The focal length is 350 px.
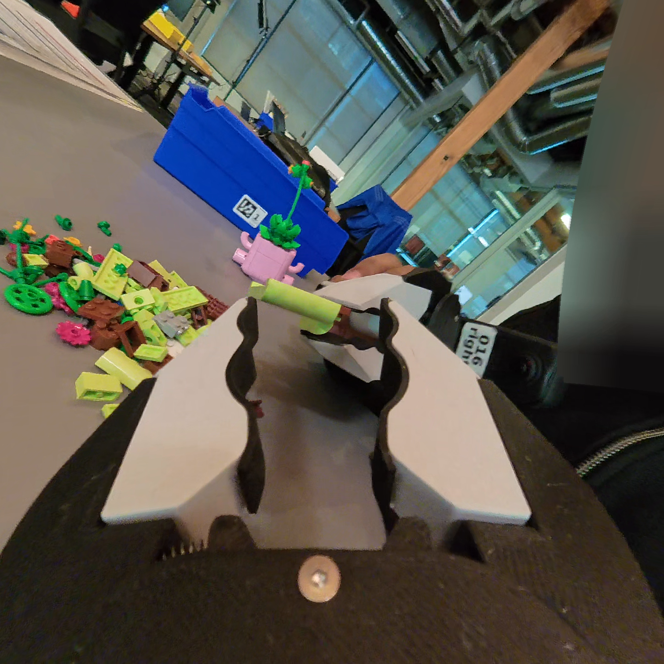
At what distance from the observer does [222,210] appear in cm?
50.9

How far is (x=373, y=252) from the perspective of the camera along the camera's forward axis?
2.472 metres

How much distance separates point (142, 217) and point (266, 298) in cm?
25.7

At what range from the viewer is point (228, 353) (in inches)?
3.96

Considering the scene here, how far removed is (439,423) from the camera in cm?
8.0

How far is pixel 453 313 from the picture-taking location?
0.277 meters

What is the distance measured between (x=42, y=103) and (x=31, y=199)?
0.199m

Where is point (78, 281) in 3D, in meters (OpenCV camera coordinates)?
(-0.139, -0.027, 0.191)

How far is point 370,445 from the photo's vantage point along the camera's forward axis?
0.337m

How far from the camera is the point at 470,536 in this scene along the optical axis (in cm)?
6.1

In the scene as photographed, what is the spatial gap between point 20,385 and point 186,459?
0.120m

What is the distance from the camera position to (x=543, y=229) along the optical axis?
14.307 feet

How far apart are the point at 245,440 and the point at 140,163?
46.1 cm

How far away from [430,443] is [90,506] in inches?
2.58

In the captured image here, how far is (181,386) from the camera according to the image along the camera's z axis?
0.291 feet

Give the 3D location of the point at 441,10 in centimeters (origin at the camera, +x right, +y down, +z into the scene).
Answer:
(110.1, -326.4, 367.7)

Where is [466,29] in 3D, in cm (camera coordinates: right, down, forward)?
(128.7, -290.7, 348.2)
